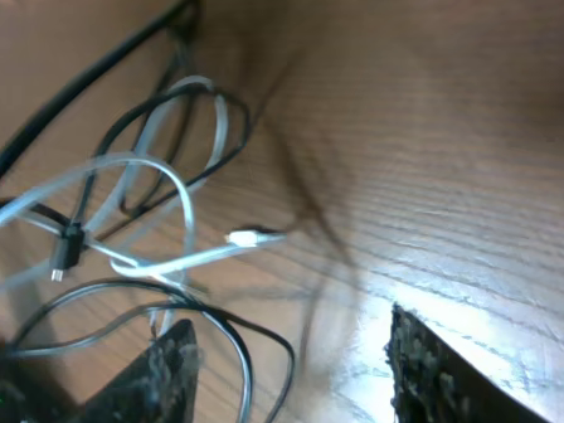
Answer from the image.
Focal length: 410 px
Is pixel x=56, y=147 more distant from the camera than 60 cm? Return a boolean.
False
Which one is deeper in the image, pixel x=183, y=61 or pixel x=436, y=311?
pixel x=183, y=61
Pixel x=257, y=9 further away than pixel x=429, y=151? Return a boolean.
True
Find the depth of pixel x=346, y=66. In centimetres, please.
19.6
What's the spatial distance between pixel x=429, y=151 and pixel x=436, y=311? In centimetres, please.
7.1
camera to pixel x=460, y=124 distance pls
In centimetres, please.
16.8
